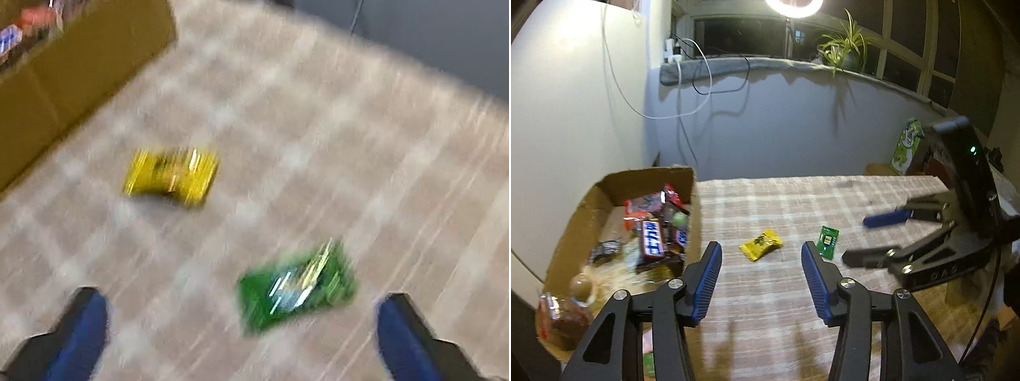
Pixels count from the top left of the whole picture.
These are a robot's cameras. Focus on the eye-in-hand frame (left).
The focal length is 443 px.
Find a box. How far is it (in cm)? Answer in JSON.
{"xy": [64, 87], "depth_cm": 23.1}
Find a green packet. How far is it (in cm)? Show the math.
Location: (297, 287)
Edge pixels: (240, 307), (351, 267)
Apparent size = √((351 − 240)² + (307 − 267)²) = 118 px
Real size ≈ 4.8 cm
Depth = focal length × real size / apparent size = 443 × 4.8 / 118 = 18.0 cm
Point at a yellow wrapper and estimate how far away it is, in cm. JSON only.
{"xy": [173, 174], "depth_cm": 20.9}
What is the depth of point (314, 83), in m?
0.242
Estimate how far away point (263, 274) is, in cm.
18.0
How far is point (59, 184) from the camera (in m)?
0.231
